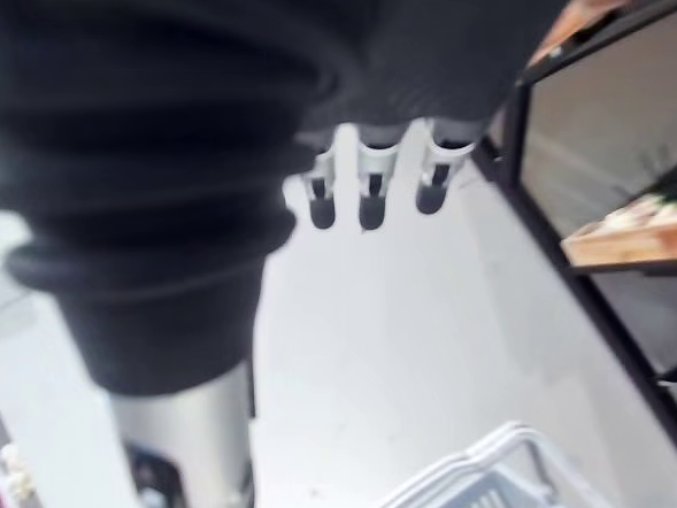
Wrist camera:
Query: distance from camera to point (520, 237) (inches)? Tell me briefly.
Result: From the lens, point (520, 237) is about 27.2 inches away.
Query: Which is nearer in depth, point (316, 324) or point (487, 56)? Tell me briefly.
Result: Between point (487, 56) and point (316, 324), the nearer to the camera turns out to be point (487, 56).
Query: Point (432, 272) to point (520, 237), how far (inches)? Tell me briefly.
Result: Point (520, 237) lies at a distance from point (432, 272) of about 7.2 inches.
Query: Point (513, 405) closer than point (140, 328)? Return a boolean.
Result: False
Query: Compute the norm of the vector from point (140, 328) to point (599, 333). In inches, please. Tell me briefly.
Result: Point (599, 333) lies at a distance from point (140, 328) of about 30.8 inches.
